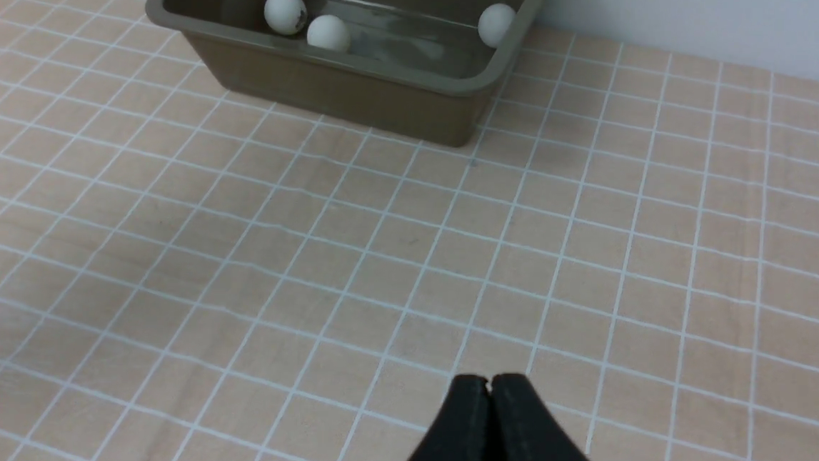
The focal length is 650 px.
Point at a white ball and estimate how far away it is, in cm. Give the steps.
Location: (284, 7)
Edges: (264, 12), (306, 12)
Span in pixels = 306 − 264 = 42 px
Actual span ≈ 4.1 cm
Depth = focal length × actual span / span in pixels = 650 × 4.1 / 42 = 63.5 cm
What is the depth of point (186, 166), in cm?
54.7
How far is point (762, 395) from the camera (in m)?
0.43
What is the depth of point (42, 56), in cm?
63.5
